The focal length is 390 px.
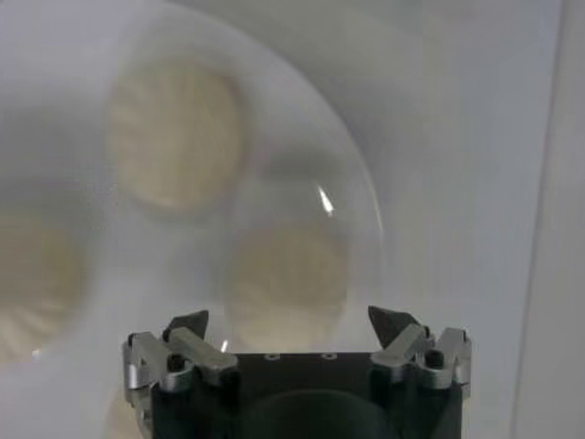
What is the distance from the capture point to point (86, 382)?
0.720 feet

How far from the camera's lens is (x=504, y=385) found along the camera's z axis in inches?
13.33

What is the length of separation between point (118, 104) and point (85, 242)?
0.081 m

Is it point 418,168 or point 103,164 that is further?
point 418,168

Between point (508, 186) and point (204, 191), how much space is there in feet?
0.824

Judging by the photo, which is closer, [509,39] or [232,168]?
[232,168]

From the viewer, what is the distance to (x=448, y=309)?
1.034ft

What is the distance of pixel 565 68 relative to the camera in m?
0.349

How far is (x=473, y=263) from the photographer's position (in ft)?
1.059

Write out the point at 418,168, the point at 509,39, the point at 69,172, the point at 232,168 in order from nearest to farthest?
the point at 69,172 < the point at 232,168 < the point at 418,168 < the point at 509,39

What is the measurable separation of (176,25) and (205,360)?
0.596 ft

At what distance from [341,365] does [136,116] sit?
6.88 inches

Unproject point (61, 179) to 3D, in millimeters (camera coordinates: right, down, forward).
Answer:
(-129, -22, 212)

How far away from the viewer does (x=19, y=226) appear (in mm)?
205

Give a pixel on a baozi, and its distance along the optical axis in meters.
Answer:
(288, 269), 0.261 meters

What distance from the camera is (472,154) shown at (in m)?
0.320

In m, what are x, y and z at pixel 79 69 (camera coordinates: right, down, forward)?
(-0.116, -0.081, 0.207)

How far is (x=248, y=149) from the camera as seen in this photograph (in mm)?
248
